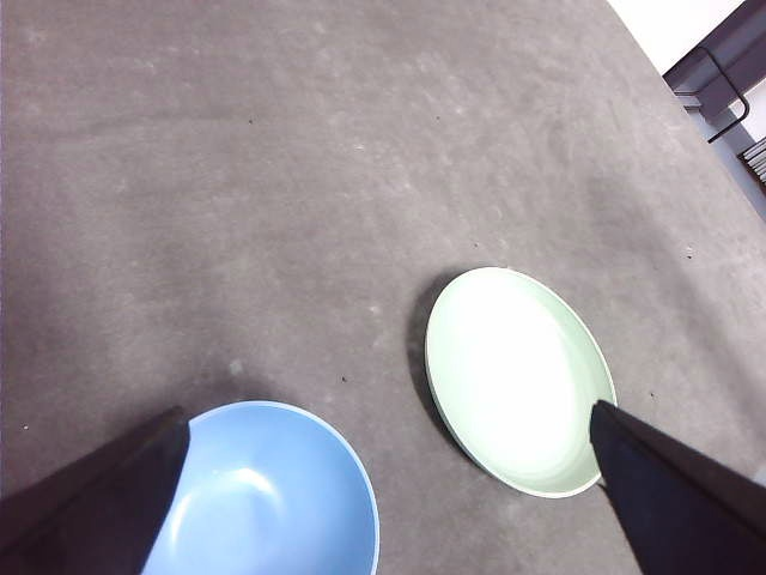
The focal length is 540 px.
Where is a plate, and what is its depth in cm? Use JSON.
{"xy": [517, 377], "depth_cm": 48.4}
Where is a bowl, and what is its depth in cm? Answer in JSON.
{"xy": [269, 491], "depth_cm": 34.2}
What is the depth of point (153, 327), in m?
0.36
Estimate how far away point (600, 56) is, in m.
0.89
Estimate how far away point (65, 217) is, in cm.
36.3
